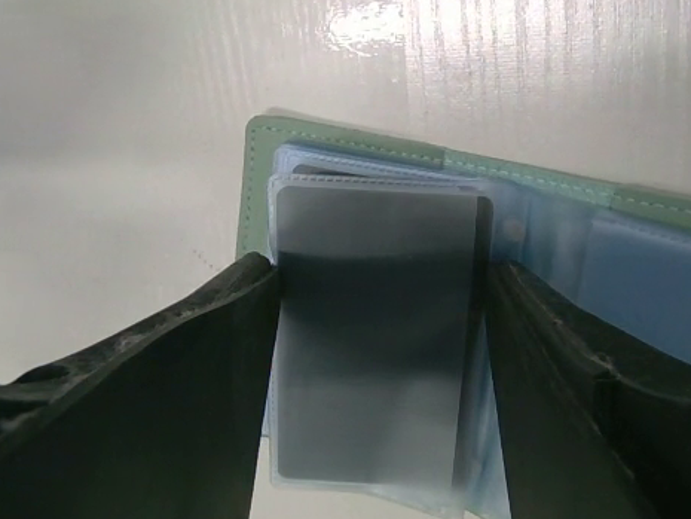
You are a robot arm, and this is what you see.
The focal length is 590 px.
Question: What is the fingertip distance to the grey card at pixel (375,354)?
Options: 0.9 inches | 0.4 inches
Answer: 0.9 inches

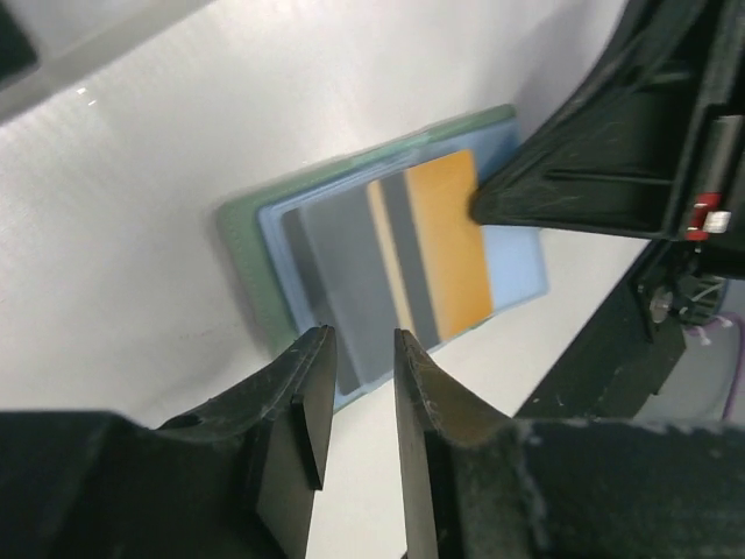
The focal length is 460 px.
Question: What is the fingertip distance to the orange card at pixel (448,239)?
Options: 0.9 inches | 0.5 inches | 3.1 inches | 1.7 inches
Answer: 3.1 inches

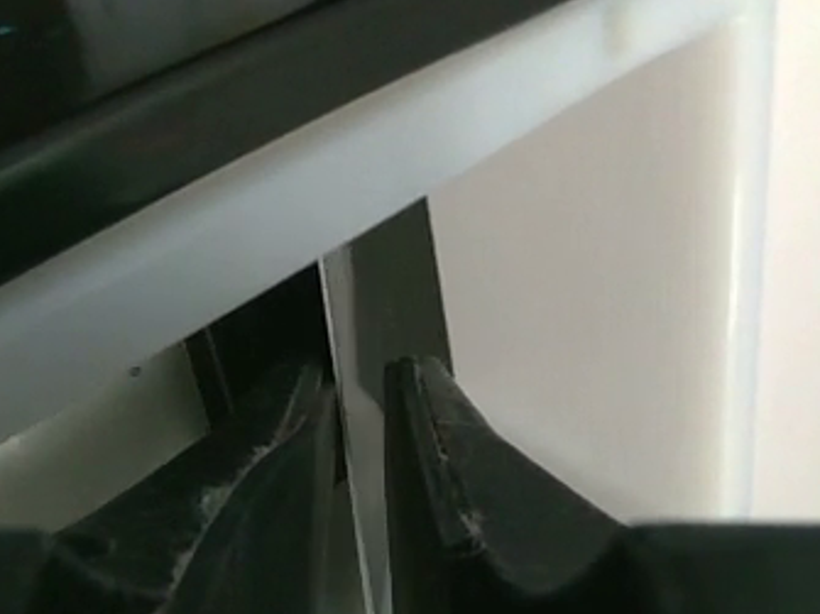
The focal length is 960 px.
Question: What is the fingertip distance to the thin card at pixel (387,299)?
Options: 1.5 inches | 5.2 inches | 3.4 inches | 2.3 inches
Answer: 1.5 inches

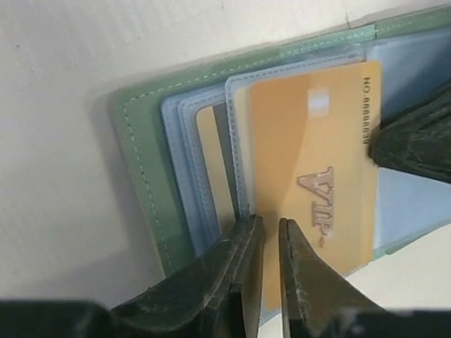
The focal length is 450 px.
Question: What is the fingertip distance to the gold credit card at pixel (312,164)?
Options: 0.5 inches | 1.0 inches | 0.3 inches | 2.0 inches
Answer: 1.0 inches

